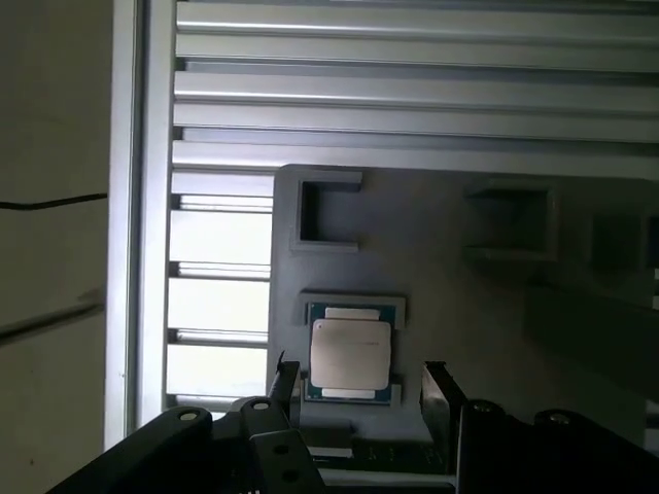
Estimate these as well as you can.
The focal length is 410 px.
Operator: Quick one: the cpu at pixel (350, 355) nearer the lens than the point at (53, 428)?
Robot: Yep
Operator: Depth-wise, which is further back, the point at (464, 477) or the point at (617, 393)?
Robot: point at (617, 393)
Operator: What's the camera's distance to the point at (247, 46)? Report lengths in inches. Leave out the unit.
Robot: 9.2
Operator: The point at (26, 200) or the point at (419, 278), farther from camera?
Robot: point at (26, 200)
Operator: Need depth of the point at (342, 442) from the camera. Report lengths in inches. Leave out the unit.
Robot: 8.5
